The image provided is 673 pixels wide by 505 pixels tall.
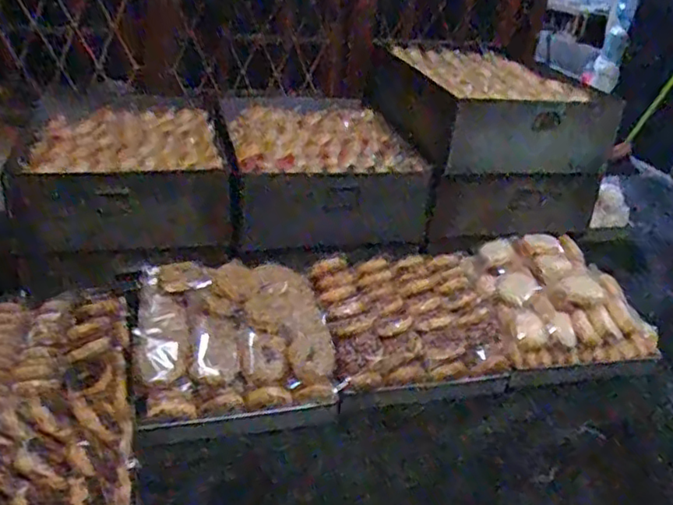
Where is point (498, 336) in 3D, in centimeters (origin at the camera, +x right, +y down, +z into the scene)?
(36.6, 18.9, 139.1)

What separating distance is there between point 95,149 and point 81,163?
2.95 inches

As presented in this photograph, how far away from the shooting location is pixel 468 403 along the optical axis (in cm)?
136.7

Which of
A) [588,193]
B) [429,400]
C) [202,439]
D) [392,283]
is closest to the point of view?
[202,439]

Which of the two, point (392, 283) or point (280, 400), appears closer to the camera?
point (280, 400)

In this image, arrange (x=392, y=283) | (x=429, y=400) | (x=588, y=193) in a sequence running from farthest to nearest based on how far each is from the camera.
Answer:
(x=588, y=193)
(x=392, y=283)
(x=429, y=400)

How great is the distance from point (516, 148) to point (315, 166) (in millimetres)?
561

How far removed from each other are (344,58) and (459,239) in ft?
2.354

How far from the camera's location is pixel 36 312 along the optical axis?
1.419 metres

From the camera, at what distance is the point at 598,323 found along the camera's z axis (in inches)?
56.95

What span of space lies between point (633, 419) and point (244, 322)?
936 mm

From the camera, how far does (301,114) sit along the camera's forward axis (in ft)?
6.477

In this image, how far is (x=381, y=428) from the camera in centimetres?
130.6

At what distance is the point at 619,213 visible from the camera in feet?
7.281

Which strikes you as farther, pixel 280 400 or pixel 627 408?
pixel 627 408

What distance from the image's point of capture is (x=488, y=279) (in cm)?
156.2

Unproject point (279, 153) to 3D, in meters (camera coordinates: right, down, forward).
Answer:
(-0.173, -0.301, 1.875)

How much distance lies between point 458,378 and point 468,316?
154mm

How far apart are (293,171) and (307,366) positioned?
0.562 m

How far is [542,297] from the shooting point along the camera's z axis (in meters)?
1.473

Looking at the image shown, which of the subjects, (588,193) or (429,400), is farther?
(588,193)

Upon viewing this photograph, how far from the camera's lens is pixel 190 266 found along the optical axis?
4.741ft

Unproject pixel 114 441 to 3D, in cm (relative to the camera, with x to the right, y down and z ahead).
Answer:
(-38.5, 32.7, 107.6)
